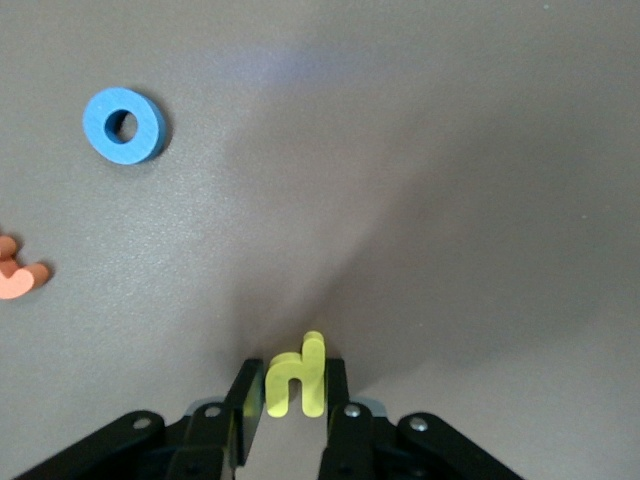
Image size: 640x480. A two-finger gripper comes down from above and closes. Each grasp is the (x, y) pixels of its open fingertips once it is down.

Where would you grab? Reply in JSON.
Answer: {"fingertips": [[240, 371], [350, 373]]}

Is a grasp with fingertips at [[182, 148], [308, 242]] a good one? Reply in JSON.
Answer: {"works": false, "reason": "misses"}

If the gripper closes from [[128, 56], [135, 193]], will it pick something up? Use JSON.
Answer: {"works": true}

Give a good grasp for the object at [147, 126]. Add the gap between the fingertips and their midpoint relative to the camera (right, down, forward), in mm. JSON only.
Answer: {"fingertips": [[124, 193], [139, 56]], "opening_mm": 47, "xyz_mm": [-67, -40, 134]}

